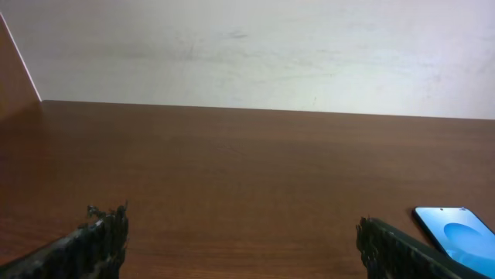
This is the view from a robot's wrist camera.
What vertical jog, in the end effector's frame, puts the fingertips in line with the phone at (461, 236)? 16.2 cm down
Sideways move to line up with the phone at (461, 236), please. 25.5 cm to the right
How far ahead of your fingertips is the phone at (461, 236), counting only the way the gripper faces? approximately 14.6 cm
